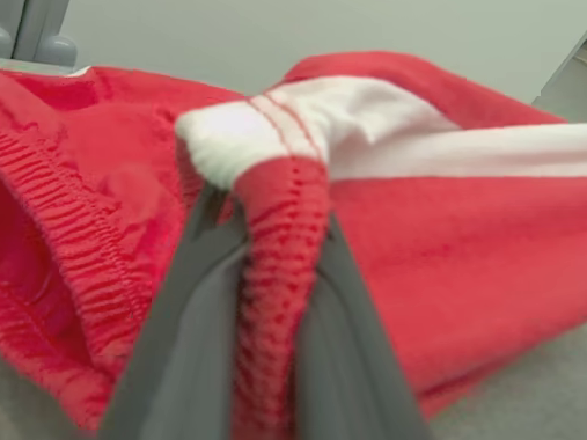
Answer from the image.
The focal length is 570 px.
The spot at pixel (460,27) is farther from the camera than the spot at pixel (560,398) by 59 centimetres.
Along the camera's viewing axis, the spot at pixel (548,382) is 29 centimetres out.
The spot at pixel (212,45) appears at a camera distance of 69 centimetres.
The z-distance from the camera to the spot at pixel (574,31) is 102 centimetres.
